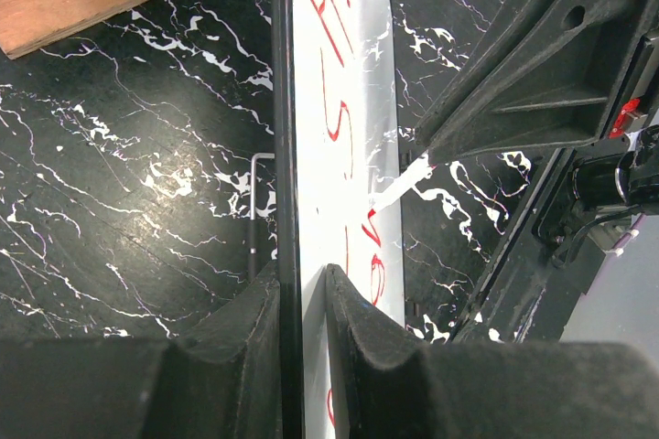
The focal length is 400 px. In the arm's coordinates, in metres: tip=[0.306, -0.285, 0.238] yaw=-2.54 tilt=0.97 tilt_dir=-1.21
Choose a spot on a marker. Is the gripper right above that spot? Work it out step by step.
Marker: at (418, 171)
Going straight down, the gripper lands at: (227, 255)
Gap right in the picture ≈ 0.077 m
Gap up in the picture ≈ 0.049 m
Picture right, in the arm's axes = (cos(yaw), sin(yaw)) = (cos(-2.54), sin(-2.54)) = (-0.824, -0.566)
Picture up, in the arm's axes = (-sin(yaw), cos(yaw)) = (0.566, -0.824)
Move = gap right * picture right + gap up * picture up = 0.077 * (-0.824, -0.566) + 0.049 * (0.566, -0.824) = (-0.036, -0.084) m
Target = tip + move = (0.306, -0.285) + (-0.036, -0.084) = (0.270, -0.369) m
Length of the move = sqrt((-0.036)^2 + (-0.084)^2) = 0.091 m
Lined up (within 0.02 m)? 0.091 >= 0.02, so no
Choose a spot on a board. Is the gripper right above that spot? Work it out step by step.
Board: at (27, 23)
Going straight down, the gripper lands at: (227, 255)
Gap right in the picture ≈ -0.158 m
Gap up in the picture ≈ 0.183 m
Picture right, in the arm's axes = (cos(yaw), sin(yaw)) = (cos(-2.54), sin(-2.54)) = (-0.824, -0.566)
Picture up, in the arm's axes = (-sin(yaw), cos(yaw)) = (0.566, -0.824)
Move = gap right * picture right + gap up * picture up = -0.158 * (-0.824, -0.566) + 0.183 * (0.566, -0.824) = (0.234, -0.061) m
Target = tip + move = (0.306, -0.285) + (0.234, -0.061) = (0.540, -0.346) m
Length of the move = sqrt(0.234^2 + (-0.061)^2) = 0.242 m
Lined up (within 0.02 m)? 0.242 >= 0.02, so no
